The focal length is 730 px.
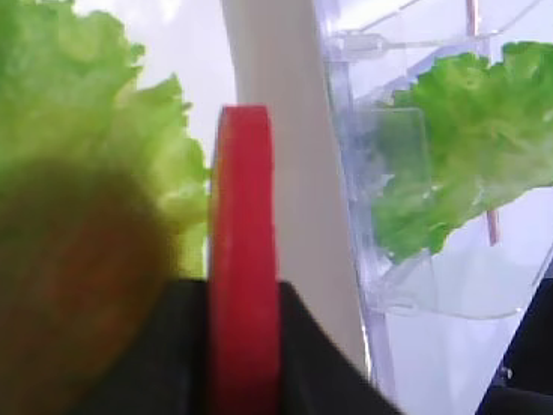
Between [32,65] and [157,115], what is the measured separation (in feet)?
0.107

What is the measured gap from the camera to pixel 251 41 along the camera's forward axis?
0.694 ft

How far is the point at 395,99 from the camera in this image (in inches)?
11.26

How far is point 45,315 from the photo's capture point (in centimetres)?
13.5

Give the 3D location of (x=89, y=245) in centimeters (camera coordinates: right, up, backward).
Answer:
(-3.7, -0.8, -14.3)

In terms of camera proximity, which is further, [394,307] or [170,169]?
[394,307]

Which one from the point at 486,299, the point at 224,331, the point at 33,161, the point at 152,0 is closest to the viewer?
the point at 224,331

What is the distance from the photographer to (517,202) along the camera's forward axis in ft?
1.649

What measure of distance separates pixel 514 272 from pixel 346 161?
262 millimetres

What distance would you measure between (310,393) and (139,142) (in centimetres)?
8.3

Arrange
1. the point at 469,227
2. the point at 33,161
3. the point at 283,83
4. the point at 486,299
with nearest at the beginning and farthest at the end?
the point at 33,161, the point at 283,83, the point at 469,227, the point at 486,299

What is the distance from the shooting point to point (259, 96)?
21.8cm

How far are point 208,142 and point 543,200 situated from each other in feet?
1.368

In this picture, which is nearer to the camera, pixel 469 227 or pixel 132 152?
pixel 132 152

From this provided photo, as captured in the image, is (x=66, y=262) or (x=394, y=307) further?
(x=394, y=307)

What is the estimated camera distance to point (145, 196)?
0.155 metres

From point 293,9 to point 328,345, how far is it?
13.3 cm

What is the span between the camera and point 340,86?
27.4 cm

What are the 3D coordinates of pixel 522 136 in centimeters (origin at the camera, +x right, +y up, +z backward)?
(9.0, 2.6, -27.6)

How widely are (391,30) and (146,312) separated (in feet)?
0.663

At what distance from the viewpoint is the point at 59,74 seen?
13.3 cm

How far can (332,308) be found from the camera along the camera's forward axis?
24.3cm

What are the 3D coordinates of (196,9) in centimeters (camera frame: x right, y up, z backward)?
(-2.2, 5.3, -19.5)
